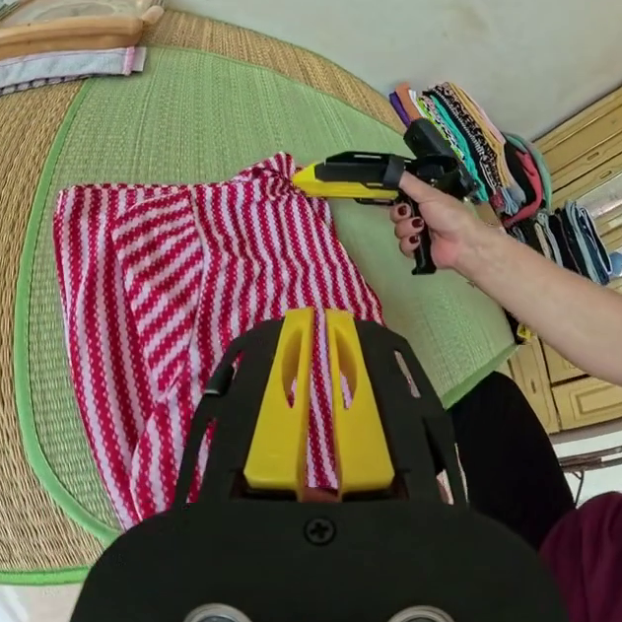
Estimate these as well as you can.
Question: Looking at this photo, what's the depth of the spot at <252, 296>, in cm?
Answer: 29.1 cm

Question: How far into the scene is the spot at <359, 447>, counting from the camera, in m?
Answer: 0.069 m

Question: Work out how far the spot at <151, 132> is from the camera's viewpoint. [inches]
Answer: 12.0 in

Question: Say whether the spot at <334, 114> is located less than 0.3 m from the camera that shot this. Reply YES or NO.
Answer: NO

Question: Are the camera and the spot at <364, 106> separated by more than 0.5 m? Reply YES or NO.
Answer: YES

